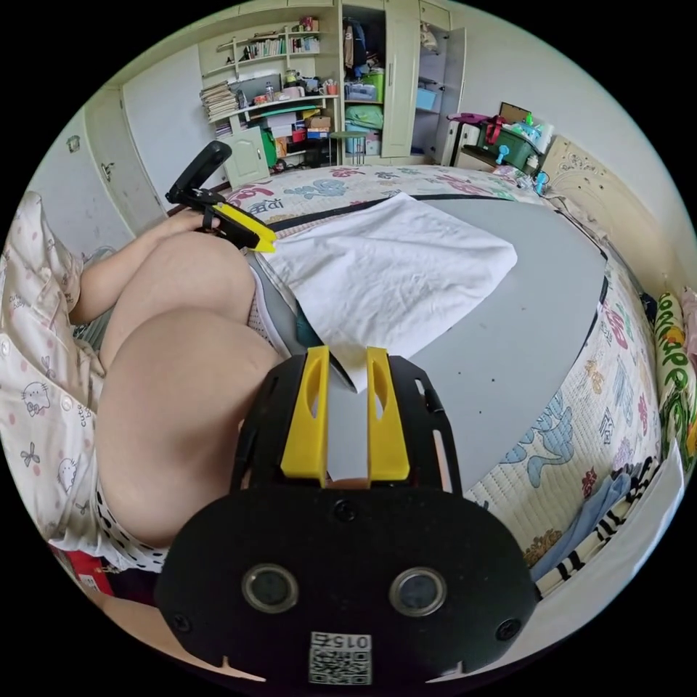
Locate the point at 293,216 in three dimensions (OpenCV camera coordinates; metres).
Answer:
(-0.160, -0.422, 0.540)

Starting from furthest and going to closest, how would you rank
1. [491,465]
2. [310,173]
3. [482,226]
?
[310,173]
[482,226]
[491,465]

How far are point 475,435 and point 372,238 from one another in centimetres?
44.9

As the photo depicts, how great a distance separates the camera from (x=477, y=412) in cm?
25.6

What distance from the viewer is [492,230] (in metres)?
0.50

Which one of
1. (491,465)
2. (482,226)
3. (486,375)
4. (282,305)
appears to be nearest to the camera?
(491,465)

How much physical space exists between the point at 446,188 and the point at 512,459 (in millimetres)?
1086

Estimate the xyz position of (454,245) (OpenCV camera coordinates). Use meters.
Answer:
(0.263, -0.257, 0.411)

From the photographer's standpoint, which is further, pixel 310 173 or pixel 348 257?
pixel 310 173

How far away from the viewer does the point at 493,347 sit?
0.990 ft

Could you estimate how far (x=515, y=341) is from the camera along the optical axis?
305mm

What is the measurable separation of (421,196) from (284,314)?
713 millimetres

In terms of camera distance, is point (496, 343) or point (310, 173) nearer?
point (496, 343)

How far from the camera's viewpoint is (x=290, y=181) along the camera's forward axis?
0.71m

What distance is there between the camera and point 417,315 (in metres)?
0.33

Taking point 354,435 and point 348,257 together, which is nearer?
point 354,435

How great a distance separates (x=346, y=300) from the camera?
35.8cm

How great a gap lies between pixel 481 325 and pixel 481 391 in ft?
0.42

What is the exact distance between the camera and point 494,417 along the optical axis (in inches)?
9.87

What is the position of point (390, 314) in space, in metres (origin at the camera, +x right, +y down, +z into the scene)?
(0.075, -0.064, 0.331)

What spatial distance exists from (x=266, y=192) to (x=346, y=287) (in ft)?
2.24

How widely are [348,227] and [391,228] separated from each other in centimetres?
10.9

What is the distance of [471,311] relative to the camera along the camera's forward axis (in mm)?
336
